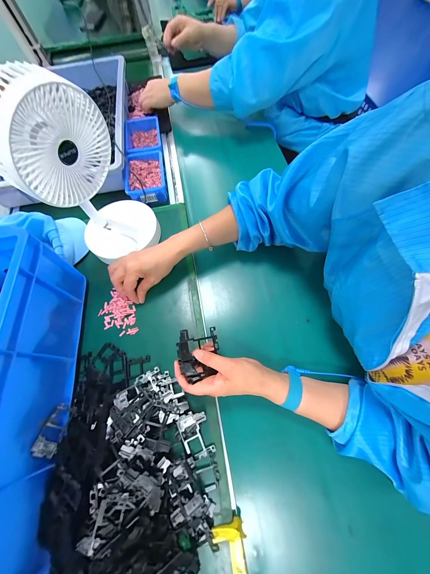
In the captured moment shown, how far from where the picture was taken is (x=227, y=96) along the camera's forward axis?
553 millimetres

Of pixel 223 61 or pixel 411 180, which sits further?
pixel 223 61

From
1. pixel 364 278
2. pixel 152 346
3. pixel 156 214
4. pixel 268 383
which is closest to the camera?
pixel 364 278

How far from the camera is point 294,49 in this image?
1.602 ft

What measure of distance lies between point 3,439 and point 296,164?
53.8 centimetres

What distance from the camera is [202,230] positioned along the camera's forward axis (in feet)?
1.34

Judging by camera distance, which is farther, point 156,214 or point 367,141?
point 156,214

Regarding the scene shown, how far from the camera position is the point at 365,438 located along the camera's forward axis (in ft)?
0.86

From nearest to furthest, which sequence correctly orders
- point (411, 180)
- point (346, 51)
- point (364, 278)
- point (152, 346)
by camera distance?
1. point (411, 180)
2. point (364, 278)
3. point (152, 346)
4. point (346, 51)

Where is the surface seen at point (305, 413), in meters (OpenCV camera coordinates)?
(0.133, 0.188, 0.298)

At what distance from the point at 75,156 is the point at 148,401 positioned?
39.0cm

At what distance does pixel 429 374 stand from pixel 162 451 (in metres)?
0.33

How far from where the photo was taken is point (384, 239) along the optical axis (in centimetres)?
21.7

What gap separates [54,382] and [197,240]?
0.34 meters

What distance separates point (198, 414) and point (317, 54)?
87.4 cm

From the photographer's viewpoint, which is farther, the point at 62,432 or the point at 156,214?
the point at 156,214

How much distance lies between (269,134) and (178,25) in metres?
0.40

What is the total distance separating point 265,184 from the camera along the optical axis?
0.39m

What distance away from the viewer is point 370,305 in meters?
0.25

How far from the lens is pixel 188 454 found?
31.2cm

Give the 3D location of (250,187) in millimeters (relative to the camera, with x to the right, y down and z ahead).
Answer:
(69, -189, 398)

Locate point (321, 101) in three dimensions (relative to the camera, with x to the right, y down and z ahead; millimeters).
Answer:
(339, -588, 657)

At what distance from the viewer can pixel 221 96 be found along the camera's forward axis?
55.6cm
